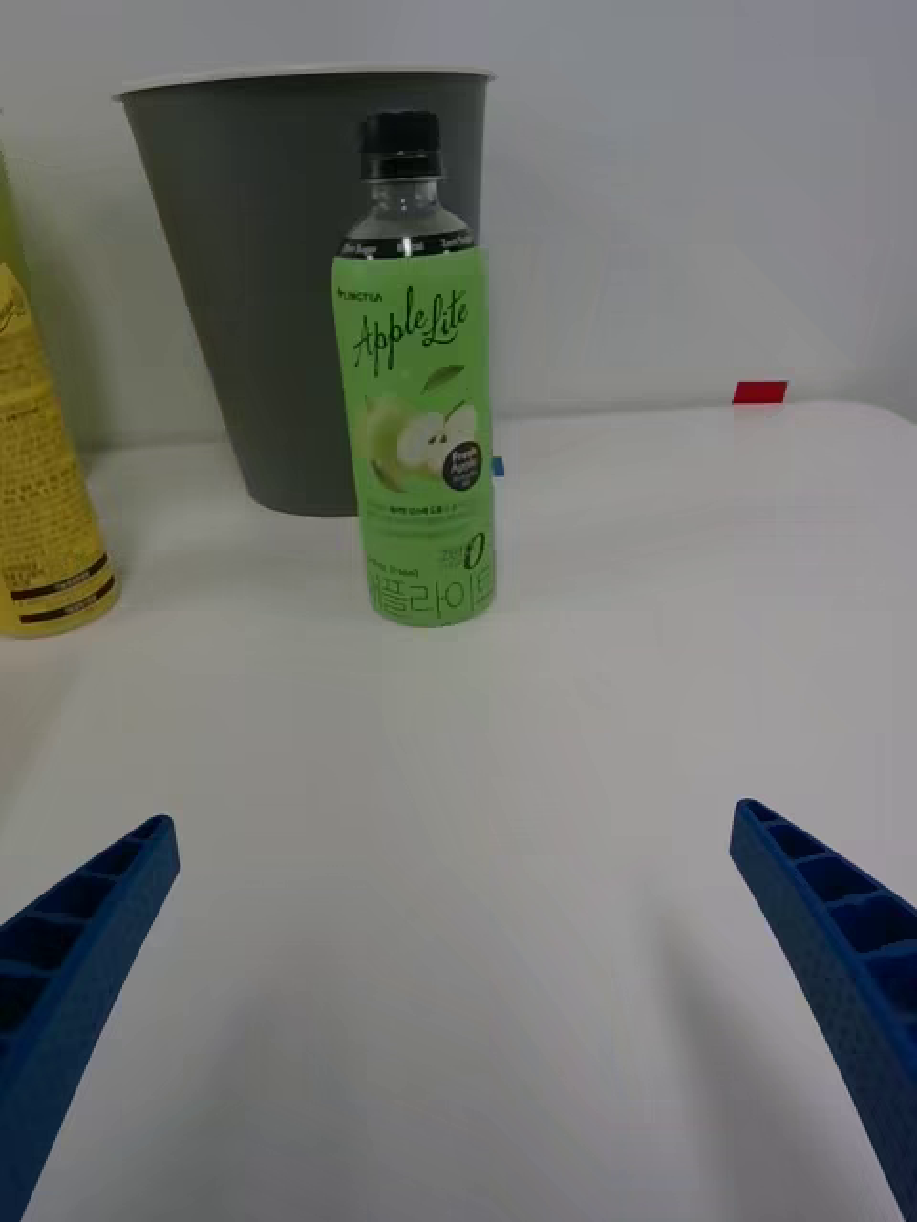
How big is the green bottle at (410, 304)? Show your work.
Actual size ≈ 20.4 cm
Opposite edges: (404, 111), (420, 624)
Size in pixels = √((420 - 404)² + (624 - 111)²) = 513 px
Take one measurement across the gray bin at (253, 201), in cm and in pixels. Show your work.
Actual size ≈ 23.1 cm
Opposite edges: (298, 512), (304, 69)
Size in pixels = √((304 - 298)² + (512 - 69)²) = 443 px
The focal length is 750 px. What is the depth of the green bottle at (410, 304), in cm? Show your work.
Distance from the camera = focal length × actual size / size in pixels = 750 × 20.4 / 513 = 29.8 cm
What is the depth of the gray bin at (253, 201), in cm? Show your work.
Distance from the camera = focal length × actual size / size in pixels = 750 × 23.1 / 443 = 39.1 cm
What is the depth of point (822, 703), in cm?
29.7
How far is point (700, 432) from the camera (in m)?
0.574
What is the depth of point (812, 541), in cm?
41.5
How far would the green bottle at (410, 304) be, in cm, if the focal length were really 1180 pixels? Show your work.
Distance from the camera = focal length × actual size / size in pixels = 1180 × 20.4 / 513 = 46.9 cm
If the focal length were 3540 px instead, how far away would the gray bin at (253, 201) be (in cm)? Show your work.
Distance from the camera = focal length × actual size / size in pixels = 3540 × 23.1 / 443 = 184.6 cm
